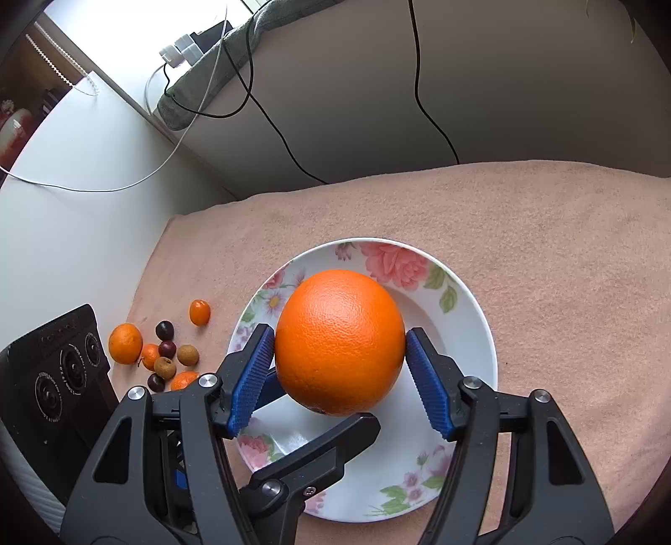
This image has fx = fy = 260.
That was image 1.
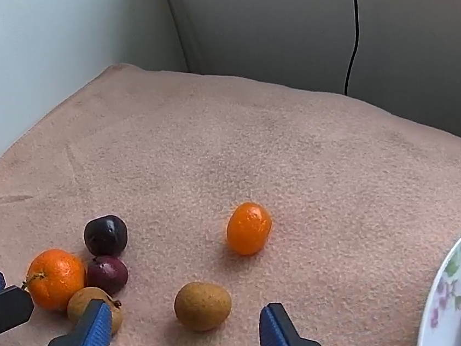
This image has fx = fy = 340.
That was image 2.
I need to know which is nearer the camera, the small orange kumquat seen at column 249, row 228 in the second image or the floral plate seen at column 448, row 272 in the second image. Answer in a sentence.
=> Of the floral plate seen at column 448, row 272 in the second image and the small orange kumquat seen at column 249, row 228 in the second image, the one nearer the lens is the floral plate.
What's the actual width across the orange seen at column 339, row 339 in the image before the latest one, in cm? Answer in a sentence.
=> The orange seen at column 339, row 339 in the image before the latest one is approximately 5.8 cm in width.
